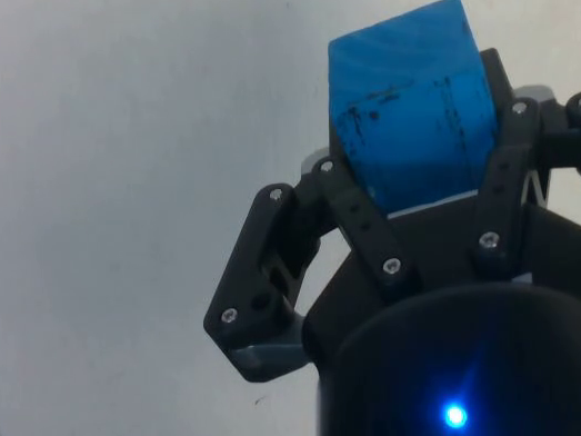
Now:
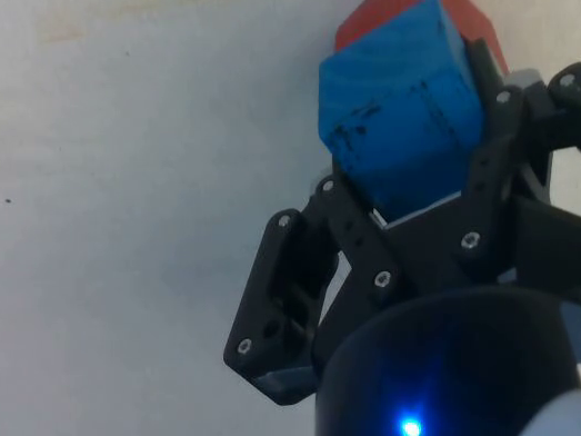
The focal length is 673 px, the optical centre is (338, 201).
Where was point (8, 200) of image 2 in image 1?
out of view
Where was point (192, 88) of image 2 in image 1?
out of view
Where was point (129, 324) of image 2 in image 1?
[132, 97]
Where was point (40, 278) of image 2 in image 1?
[52, 11]
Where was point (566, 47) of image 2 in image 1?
out of view
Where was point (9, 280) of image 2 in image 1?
[14, 8]
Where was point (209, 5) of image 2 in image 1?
out of view
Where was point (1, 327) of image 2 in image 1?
out of view
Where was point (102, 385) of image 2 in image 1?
[71, 182]
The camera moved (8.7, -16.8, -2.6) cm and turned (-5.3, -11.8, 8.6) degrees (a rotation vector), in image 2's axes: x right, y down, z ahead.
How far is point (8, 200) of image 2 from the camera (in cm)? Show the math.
In image 1: out of view, so can't triangulate
Estimated depth ≈ 37.4 cm
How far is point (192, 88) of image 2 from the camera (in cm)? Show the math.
In image 1: out of view, so can't triangulate
Estimated depth ≈ 32.3 cm
